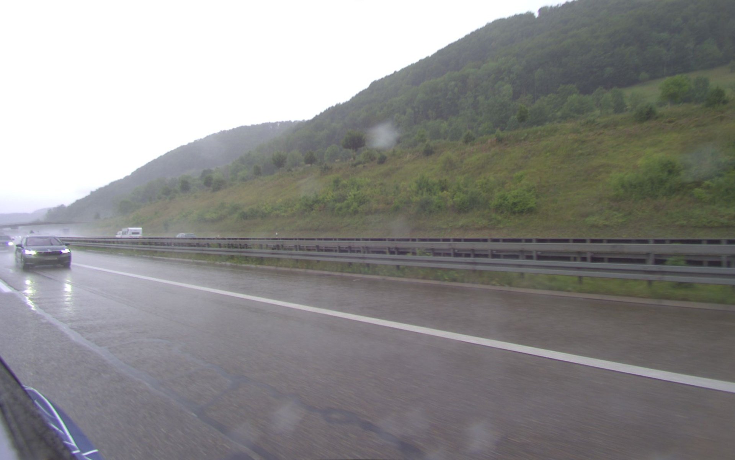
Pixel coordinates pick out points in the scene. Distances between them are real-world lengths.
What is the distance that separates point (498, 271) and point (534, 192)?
29.1m

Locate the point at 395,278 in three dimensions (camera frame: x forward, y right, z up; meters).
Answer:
(12.12, 1.06, -1.52)

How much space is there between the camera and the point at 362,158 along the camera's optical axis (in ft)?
242

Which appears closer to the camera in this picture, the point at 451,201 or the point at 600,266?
the point at 600,266

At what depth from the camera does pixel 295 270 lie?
50.4 ft

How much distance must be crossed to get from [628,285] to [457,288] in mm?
3882

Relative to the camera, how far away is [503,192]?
1426 inches

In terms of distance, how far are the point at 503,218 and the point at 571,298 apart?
26205 mm

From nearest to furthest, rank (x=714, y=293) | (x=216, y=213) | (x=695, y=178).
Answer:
(x=714, y=293) < (x=695, y=178) < (x=216, y=213)

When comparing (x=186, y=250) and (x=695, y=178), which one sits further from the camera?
(x=695, y=178)

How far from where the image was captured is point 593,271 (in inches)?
332

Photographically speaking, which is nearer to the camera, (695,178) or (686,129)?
(695,178)

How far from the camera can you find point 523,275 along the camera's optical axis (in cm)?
1000

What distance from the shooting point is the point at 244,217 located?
68982mm

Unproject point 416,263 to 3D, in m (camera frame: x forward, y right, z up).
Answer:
(11.52, 1.64, -1.01)

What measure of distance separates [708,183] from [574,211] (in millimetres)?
8785

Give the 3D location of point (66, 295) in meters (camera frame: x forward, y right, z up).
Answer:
(9.88, -7.64, -1.68)

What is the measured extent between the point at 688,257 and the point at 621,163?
3279 cm

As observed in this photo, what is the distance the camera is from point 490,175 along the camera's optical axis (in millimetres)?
44833

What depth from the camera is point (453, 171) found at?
52.1m

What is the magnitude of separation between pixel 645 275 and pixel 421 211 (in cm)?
3317

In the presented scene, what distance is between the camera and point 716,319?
717cm

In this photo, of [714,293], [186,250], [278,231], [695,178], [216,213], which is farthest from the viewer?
[216,213]
